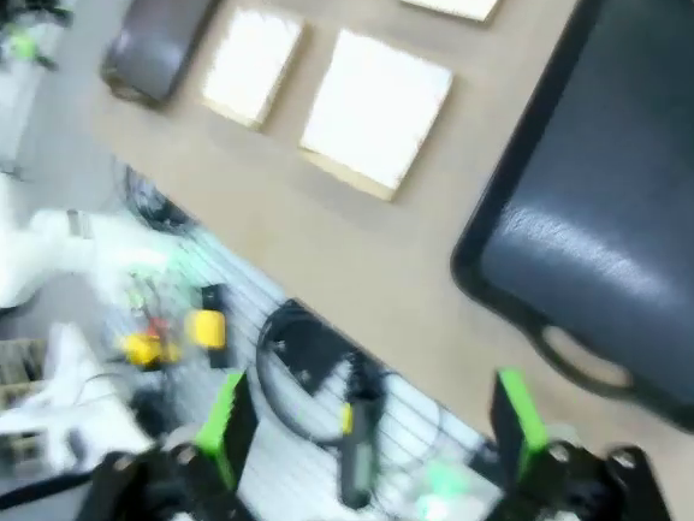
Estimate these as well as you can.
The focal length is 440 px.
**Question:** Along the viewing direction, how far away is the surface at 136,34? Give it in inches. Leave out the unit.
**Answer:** 26.7

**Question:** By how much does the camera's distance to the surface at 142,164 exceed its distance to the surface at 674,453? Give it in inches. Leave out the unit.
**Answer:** 14.4

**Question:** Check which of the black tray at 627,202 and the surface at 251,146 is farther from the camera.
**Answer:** surface at 251,146

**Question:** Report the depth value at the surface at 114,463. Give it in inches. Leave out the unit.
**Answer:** 3.5

